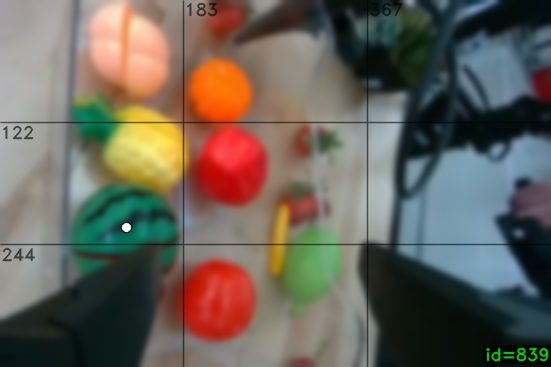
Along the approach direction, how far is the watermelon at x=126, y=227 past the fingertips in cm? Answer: About 7.1 centimeters
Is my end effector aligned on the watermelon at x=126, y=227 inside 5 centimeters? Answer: Nope
